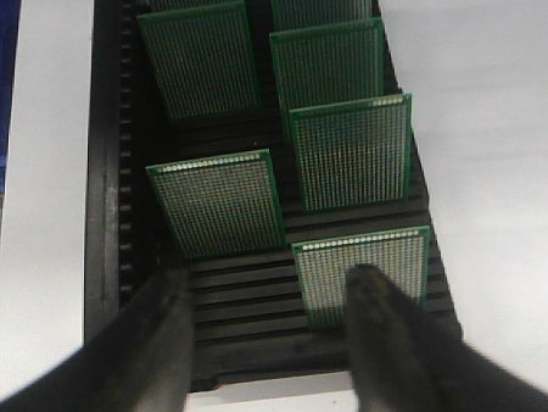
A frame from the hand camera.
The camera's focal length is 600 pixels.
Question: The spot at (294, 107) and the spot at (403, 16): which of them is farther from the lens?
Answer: The spot at (403, 16)

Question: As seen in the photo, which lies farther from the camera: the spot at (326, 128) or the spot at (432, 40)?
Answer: The spot at (432, 40)

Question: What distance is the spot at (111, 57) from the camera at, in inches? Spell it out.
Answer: Twelve inches

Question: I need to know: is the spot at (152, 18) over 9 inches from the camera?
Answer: Yes

